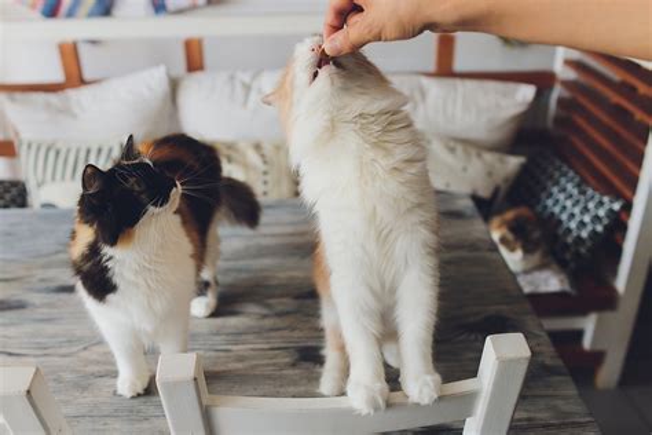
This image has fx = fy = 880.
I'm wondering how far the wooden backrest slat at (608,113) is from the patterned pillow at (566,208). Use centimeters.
27.8 cm
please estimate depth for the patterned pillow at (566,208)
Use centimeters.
228.5 cm
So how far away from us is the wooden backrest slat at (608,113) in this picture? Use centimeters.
230.9 cm
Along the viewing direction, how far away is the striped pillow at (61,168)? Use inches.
90.8 in
